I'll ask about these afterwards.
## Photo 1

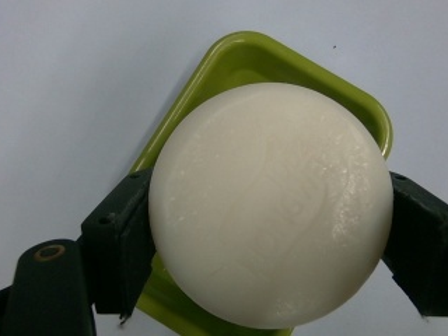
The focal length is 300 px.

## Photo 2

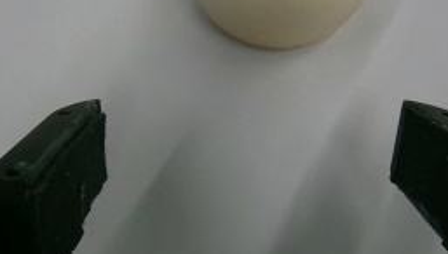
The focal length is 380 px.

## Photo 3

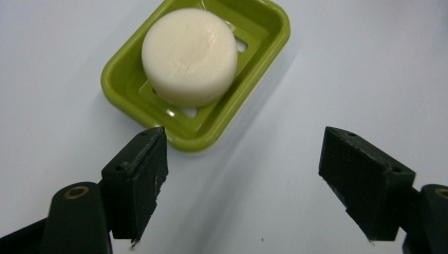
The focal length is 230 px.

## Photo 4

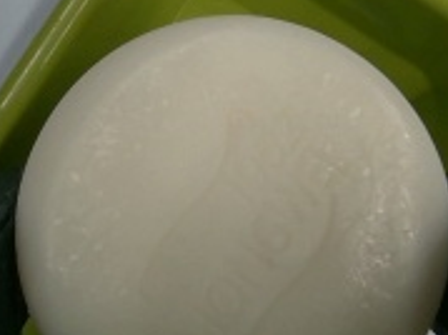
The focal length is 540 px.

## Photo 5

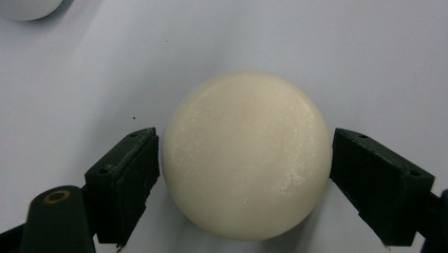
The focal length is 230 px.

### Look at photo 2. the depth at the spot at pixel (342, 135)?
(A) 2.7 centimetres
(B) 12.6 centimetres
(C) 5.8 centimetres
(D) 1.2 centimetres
(B) 12.6 centimetres

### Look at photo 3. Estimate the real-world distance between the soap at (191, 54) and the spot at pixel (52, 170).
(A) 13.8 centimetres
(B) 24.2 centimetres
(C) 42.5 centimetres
(A) 13.8 centimetres

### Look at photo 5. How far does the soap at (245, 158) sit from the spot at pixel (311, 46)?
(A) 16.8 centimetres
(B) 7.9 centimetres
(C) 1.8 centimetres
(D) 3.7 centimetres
(B) 7.9 centimetres

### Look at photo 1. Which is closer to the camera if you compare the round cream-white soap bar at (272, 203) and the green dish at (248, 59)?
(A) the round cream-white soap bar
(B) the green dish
(A) the round cream-white soap bar

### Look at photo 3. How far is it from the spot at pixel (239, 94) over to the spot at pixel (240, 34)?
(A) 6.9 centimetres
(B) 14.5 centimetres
(A) 6.9 centimetres

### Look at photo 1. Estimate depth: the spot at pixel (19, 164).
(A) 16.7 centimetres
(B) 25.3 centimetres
(A) 16.7 centimetres

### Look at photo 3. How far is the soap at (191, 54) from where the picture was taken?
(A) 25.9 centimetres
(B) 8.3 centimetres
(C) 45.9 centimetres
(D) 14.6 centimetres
(D) 14.6 centimetres

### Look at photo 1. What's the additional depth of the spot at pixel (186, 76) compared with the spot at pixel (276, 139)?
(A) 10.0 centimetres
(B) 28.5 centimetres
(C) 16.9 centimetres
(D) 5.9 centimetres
(A) 10.0 centimetres

